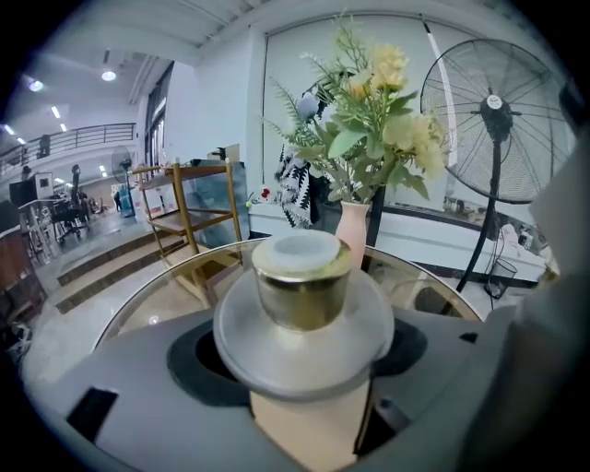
range to the spot at (247, 114) - 101 cm.
camera range to the spot at (407, 202) - 92 cm.
camera range to the spot at (255, 171) - 128 cm.
larger camera distance the spot at (204, 182) or the spot at (391, 128) - The spot at (204, 182).
